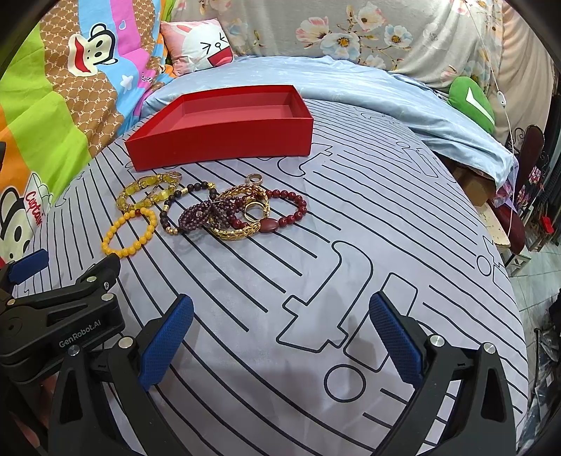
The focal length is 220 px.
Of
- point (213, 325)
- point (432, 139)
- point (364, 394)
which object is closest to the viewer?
point (364, 394)

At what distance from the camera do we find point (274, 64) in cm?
76.5

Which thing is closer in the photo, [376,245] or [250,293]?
[250,293]

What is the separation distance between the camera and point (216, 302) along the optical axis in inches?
5.54

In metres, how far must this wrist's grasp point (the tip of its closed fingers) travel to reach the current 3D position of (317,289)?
0.030

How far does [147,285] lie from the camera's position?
0.146 metres

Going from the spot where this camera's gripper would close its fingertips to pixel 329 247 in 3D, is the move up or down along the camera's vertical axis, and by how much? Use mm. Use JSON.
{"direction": "up", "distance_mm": 27}

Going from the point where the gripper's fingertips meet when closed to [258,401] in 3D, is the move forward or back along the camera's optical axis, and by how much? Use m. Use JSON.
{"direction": "back", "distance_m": 0.031}

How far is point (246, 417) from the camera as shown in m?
0.091

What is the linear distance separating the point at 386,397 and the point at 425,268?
111 mm

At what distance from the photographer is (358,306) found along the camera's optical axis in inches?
5.47

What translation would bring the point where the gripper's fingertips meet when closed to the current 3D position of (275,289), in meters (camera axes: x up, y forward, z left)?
(-0.001, 0.019, 0.006)

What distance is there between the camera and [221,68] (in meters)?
0.727

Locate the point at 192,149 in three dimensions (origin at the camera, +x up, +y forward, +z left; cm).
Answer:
(10.5, 23.5, 10.8)

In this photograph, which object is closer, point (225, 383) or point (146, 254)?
point (225, 383)

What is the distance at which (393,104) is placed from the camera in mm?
431

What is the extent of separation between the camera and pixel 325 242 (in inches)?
6.87

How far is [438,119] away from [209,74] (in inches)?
31.25

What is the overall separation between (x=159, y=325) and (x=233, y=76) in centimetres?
71.4

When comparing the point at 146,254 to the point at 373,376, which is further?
the point at 146,254

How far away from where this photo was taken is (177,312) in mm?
93

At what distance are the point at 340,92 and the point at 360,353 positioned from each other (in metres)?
0.540

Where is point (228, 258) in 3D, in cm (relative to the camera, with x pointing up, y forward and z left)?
(-1.8, 16.5, 4.2)

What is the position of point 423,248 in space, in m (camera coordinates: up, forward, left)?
(-0.012, 0.170, -0.131)

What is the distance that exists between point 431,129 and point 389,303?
0.591 metres

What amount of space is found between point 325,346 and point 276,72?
2.517 ft

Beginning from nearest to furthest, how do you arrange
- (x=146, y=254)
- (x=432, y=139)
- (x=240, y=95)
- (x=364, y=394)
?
(x=364, y=394) → (x=146, y=254) → (x=240, y=95) → (x=432, y=139)
